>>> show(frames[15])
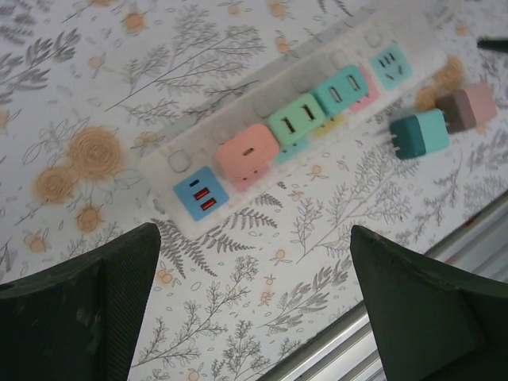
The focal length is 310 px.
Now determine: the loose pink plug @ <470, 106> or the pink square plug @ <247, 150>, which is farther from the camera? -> loose pink plug
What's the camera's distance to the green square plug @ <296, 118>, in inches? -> 8.7
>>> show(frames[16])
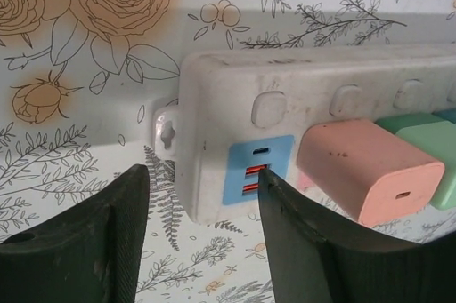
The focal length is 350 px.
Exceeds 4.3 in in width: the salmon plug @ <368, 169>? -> no
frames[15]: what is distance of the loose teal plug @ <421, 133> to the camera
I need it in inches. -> 11.7
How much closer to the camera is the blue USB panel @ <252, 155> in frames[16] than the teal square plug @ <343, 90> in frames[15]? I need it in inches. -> 2.8
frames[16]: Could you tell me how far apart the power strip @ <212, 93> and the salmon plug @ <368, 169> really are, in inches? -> 2.7
